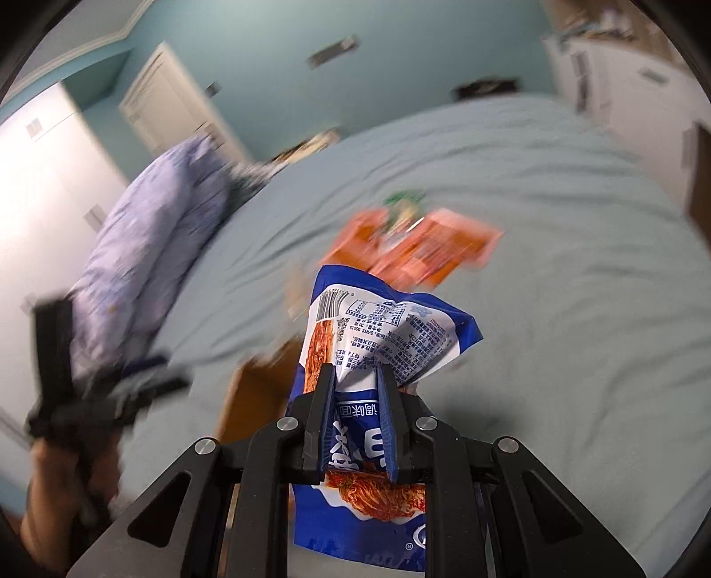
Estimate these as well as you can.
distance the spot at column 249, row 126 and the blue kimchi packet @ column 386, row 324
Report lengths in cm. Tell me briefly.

About 227.7 cm, straight-line.

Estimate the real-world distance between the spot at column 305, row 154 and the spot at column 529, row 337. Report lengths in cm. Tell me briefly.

approx 162.0 cm

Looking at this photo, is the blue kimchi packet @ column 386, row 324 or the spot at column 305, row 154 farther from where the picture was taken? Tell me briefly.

The farther one is the spot at column 305, row 154.

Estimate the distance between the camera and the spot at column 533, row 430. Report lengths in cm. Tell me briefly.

About 17.7 cm from the camera.

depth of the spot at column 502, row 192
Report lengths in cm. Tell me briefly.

The spot at column 502, row 192 sits about 36.1 cm away.

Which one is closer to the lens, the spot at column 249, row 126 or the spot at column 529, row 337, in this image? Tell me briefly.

The spot at column 529, row 337 is closer.

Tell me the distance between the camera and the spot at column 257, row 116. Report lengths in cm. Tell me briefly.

Depth: 167.3 cm.

